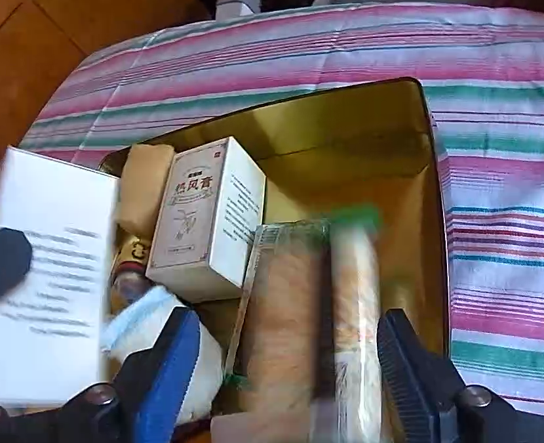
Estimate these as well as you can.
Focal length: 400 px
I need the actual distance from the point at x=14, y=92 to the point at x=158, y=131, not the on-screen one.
53.7cm
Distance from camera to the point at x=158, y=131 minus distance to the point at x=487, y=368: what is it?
23.7cm
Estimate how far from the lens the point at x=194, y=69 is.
44.3cm
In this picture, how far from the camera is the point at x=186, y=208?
25.1cm
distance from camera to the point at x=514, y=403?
16.1cm
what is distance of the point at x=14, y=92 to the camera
69.6cm
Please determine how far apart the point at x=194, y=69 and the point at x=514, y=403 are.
44.3cm
